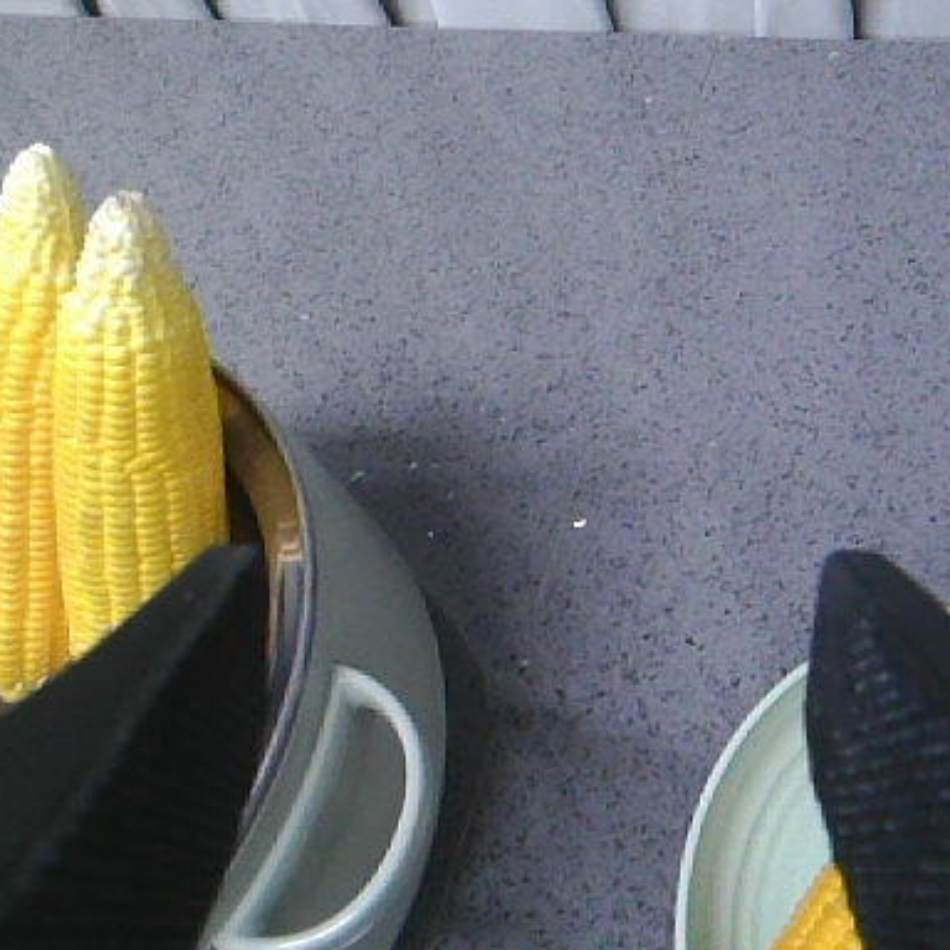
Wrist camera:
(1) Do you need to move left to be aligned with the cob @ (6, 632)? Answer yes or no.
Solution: yes
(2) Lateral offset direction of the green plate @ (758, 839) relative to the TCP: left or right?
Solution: right
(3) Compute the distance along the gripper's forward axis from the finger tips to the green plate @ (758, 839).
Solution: 7.8 in
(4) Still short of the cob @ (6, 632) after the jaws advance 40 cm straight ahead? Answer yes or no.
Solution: no
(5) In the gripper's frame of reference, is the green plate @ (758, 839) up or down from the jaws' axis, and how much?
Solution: 8.4 in down
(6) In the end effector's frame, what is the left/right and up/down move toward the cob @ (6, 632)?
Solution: 6.6 in left, then 6.2 in down
